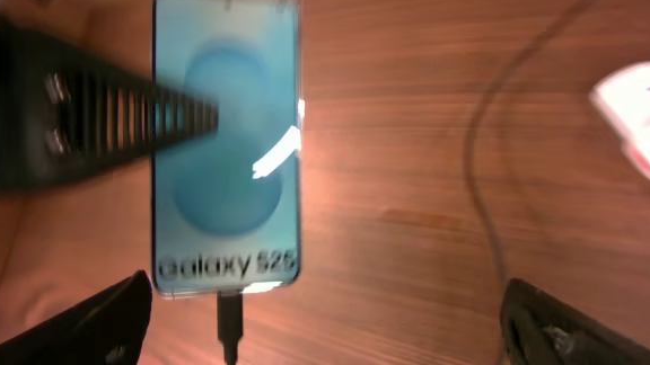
Along the approach vector, what's the offset from the TCP to the phone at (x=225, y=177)?
Answer: 8.6 centimetres
Where does the phone sit laterally compared with the fingertips?
Answer: Left: 4.9 centimetres
